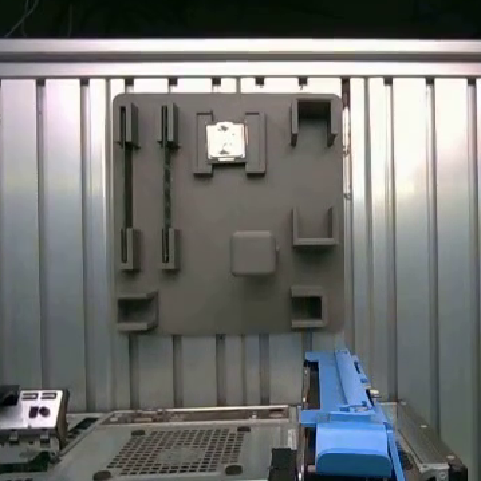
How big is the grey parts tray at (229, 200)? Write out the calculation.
Physical size ≈ 21.4 cm
Edge pixels: (228, 95), (228, 332)
Size in pixels = 332 - 95 = 237 px
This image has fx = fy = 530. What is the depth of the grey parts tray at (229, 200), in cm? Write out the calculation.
Depth = focal length · physical size / size in pixels = 530 · 21.4 / 237 = 47.9 cm
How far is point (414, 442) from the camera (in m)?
0.39
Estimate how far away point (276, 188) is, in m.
0.48
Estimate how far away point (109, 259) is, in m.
0.48
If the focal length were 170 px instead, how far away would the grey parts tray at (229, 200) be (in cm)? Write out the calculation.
Depth = focal length · physical size / size in pixels = 170 · 21.4 / 237 = 15.4 cm
